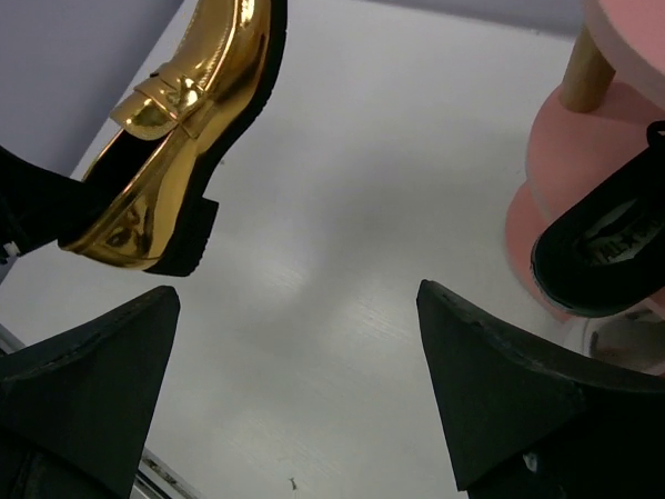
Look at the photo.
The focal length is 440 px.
(1) If the black shoe at (600,257) is towed to the right on screen, is it being pulled toward the shiny gold pointed shoe at (184,116)?
a) yes b) no
Solution: b
(2) Which direction, as seen by the camera, would carry the black shoe at (600,257) away from the shiny gold pointed shoe at (184,116) rather than toward it: left or right?
a) right b) left
Solution: a
